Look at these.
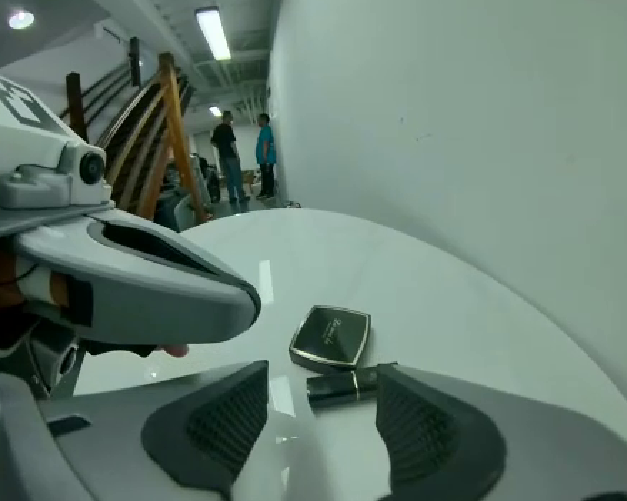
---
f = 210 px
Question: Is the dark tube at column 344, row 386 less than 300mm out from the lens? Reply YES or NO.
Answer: YES

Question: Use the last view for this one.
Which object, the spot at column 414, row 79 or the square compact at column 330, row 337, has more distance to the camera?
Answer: spot at column 414, row 79

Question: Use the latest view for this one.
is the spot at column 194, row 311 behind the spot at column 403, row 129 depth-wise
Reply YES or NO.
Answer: NO

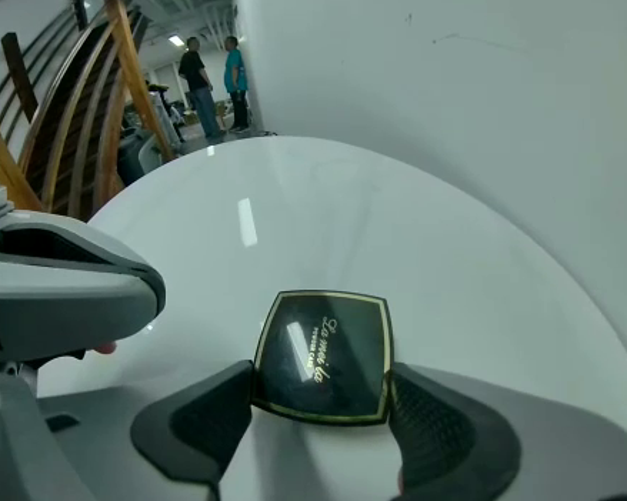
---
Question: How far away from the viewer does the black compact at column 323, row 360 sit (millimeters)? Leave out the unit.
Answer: 92

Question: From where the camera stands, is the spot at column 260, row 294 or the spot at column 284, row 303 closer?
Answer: spot at column 284, row 303

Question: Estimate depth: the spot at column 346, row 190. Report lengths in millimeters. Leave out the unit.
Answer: 269

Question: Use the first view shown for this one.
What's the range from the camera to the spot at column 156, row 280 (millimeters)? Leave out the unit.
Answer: 70

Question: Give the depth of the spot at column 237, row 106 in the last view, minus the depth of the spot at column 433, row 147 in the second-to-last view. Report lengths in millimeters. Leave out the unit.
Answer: 2771

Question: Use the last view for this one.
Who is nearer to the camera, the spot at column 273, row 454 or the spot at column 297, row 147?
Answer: spot at column 273, row 454

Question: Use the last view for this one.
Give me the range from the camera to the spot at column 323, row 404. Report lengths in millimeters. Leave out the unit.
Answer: 80

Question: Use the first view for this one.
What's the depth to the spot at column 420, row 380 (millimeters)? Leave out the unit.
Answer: 72

